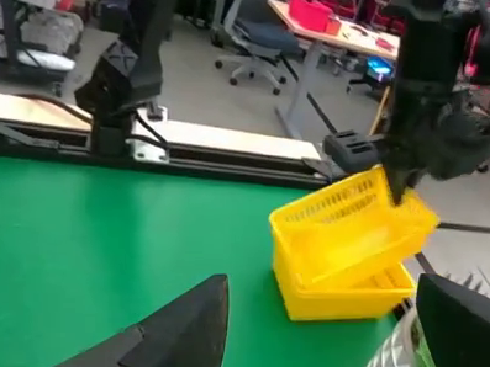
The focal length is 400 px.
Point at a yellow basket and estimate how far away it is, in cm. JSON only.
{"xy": [344, 233], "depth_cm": 48.6}
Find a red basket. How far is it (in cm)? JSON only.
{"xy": [314, 24], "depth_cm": 273.0}
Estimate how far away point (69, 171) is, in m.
0.553
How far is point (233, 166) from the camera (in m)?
0.677
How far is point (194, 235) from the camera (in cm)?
52.4
